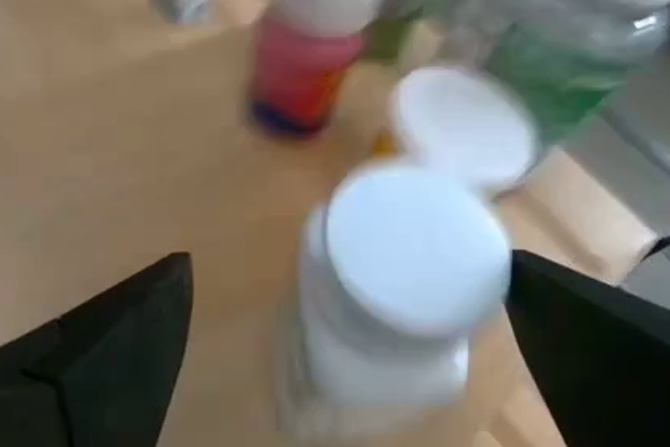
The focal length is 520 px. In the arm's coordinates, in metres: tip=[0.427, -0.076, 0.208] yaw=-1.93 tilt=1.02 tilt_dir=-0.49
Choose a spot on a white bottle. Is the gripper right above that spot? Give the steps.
White bottle: at (400, 287)
Where the gripper would land: (358, 272)
Gap right in the picture ≈ 0.004 m
Gap up in the picture ≈ -0.008 m
Picture right, in the arm's axes = (cos(yaw), sin(yaw)) = (cos(-1.93), sin(-1.93)) = (-0.352, -0.936)
Picture up, in the arm's axes = (-sin(yaw), cos(yaw)) = (0.936, -0.352)
Move = gap right × picture right + gap up × picture up = 0.004 × (-0.352, -0.936) + (-0.008) × (0.936, -0.352) = (-0.009, -0.001) m
New position = tip + move = (0.427, -0.076) + (-0.009, -0.001) = (0.418, -0.077) m
Length of the move = √((-0.009)² + (-0.001)²) = 0.009 m
Lined up (within 0.02 m)? 0.009 < 0.02, so yes
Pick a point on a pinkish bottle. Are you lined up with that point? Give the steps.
Pinkish bottle: at (315, 32)
Where the gripper would land: (358, 272)
Gap right in the picture ≈ -0.007 m
Gap up in the picture ≈ 0.092 m
Picture right, in the arm's axes = (cos(yaw), sin(yaw)) = (cos(-1.93), sin(-1.93)) = (-0.352, -0.936)
Picture up, in the arm's axes = (-sin(yaw), cos(yaw)) = (0.936, -0.352)
Move = gap right × picture right + gap up × picture up = -0.007 × (-0.352, -0.936) + 0.092 × (0.936, -0.352) = (0.089, -0.026) m
New position = tip + move = (0.427, -0.076) + (0.089, -0.026) = (0.516, -0.102) m
Length of the move = √(0.089² + (-0.026)²) = 0.093 m
Lined up (within 0.02 m)? 0.093 ≥ 0.02, so no
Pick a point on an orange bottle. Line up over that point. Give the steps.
Orange bottle: at (463, 132)
Where the gripper would land: (358, 272)
Gap right in the picture ≈ 0.036 m
Gap up in the picture ≈ 0.052 m
Picture right, in the arm's axes = (cos(yaw), sin(yaw)) = (cos(-1.93), sin(-1.93)) = (-0.352, -0.936)
Picture up, in the arm's axes = (-sin(yaw), cos(yaw)) = (0.936, -0.352)
Move = gap right × picture right + gap up × picture up = 0.036 × (-0.352, -0.936) + 0.052 × (0.936, -0.352) = (0.036, -0.052) m
New position = tip + move = (0.427, -0.076) + (0.036, -0.052) = (0.463, -0.128) m
Length of the move = √(0.036² + (-0.052)²) = 0.063 m
Lined up before the move (within 0.02 m)? 0.063 ≥ 0.02, so no
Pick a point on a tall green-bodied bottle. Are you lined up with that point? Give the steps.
Tall green-bodied bottle: at (584, 7)
Where the gripper would land: (358, 272)
Gap right in the picture ≈ 0.069 m
Gap up in the picture ≈ 0.086 m
Picture right, in the arm's axes = (cos(yaw), sin(yaw)) = (cos(-1.93), sin(-1.93)) = (-0.352, -0.936)
Picture up, in the arm's axes = (-sin(yaw), cos(yaw)) = (0.936, -0.352)
Move = gap right × picture right + gap up × picture up = 0.069 × (-0.352, -0.936) + 0.086 × (0.936, -0.352) = (0.056, -0.095) m
New position = tip + move = (0.427, -0.076) + (0.056, -0.095) = (0.483, -0.171) m
Length of the move = √(0.056² + (-0.095)²) = 0.110 m
Lined up (within 0.02 m)? 0.110 ≥ 0.02, so no
